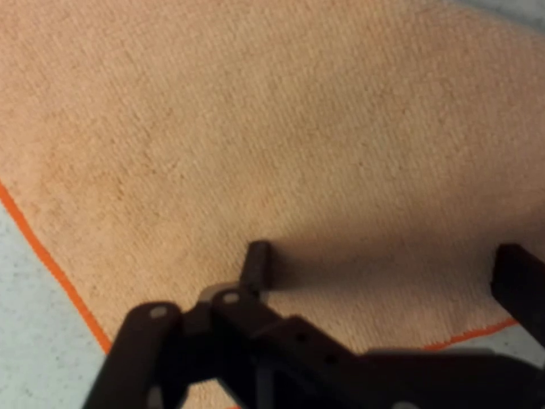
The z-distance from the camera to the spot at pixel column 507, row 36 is 12.7 centimetres.
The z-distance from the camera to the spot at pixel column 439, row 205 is 14.7 centimetres.
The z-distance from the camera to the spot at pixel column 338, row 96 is 14.0 centimetres.
